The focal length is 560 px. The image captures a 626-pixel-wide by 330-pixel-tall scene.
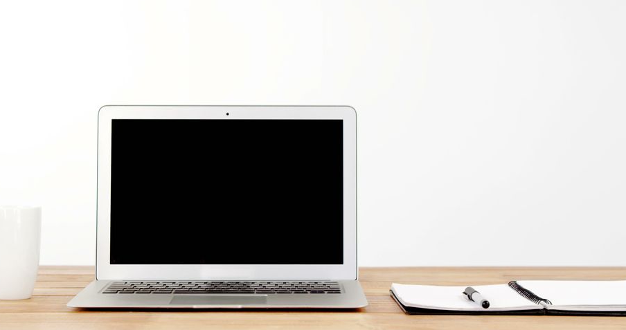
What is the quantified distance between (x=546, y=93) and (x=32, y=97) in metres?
1.60

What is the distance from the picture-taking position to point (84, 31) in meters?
1.76

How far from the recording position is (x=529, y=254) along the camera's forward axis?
1.79 m

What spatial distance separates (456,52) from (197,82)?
0.82 m

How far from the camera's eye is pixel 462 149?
177 centimetres

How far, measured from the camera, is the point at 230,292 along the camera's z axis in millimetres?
885

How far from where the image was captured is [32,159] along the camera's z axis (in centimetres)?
177

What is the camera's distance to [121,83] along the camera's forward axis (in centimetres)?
176

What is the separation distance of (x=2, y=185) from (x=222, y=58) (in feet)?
2.58

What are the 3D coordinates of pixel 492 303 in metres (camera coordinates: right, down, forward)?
(0.26, 0.20, 0.82)

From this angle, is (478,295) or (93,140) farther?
(93,140)

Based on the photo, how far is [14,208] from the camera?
0.87 m

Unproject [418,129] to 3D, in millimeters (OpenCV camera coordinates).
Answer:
(333, -111, 1767)

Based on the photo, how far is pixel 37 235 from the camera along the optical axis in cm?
91

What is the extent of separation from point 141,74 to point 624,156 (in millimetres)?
1544

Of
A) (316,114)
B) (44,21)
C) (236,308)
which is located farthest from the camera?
(44,21)

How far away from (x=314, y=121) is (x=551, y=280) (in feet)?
1.76

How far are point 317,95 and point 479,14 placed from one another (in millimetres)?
572

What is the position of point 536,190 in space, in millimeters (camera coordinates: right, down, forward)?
(712, 82, 1777)

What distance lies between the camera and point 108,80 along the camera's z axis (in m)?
1.76

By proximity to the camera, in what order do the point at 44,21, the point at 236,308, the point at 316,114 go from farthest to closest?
the point at 44,21
the point at 316,114
the point at 236,308

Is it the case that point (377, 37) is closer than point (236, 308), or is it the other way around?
point (236, 308)

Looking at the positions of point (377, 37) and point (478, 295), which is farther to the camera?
point (377, 37)
